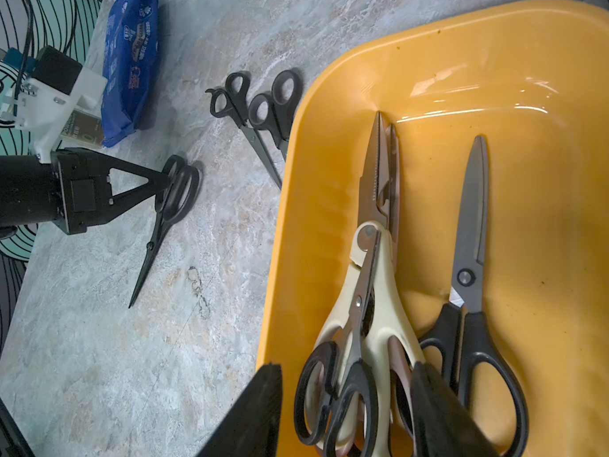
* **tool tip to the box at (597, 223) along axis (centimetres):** 6.2
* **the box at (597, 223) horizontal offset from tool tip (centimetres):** right 12.1
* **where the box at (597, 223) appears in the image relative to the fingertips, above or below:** above
